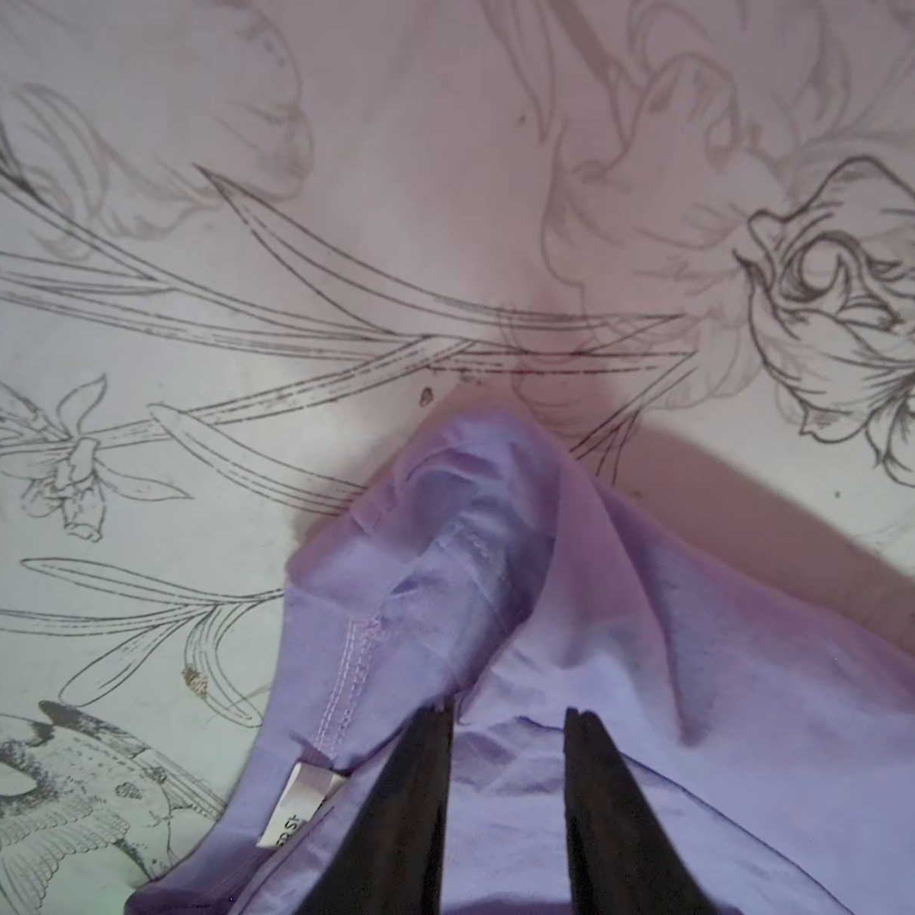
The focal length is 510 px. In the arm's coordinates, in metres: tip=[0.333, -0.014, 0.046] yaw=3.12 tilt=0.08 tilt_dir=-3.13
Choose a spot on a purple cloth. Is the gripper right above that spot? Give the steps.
Purple cloth: at (479, 595)
Going straight down, the gripper lands at: (500, 606)
Error right in the image ≈ -0.005 m
Error up in the image ≈ 0.003 m
Image right, in the arm's axes = (cos(yaw), sin(yaw)) = (cos(3.12), sin(3.12)) = (-1.000, 0.022)
Image up, in the arm's axes = (-sin(yaw), cos(yaw)) = (-0.022, -1.000)
Move = error right × image right + error up × image up = -0.005 × (-1.000, 0.022) + 0.003 × (-0.022, -1.000) = (0.005, -0.003) m
Goal = tip + move = (0.333, -0.014) + (0.005, -0.003) = (0.338, -0.017) m
Distance to move = √(0.005² + (-0.003)²) = 0.006 m
Lined up (within 0.02 m)? 0.006 < 0.02, so yes
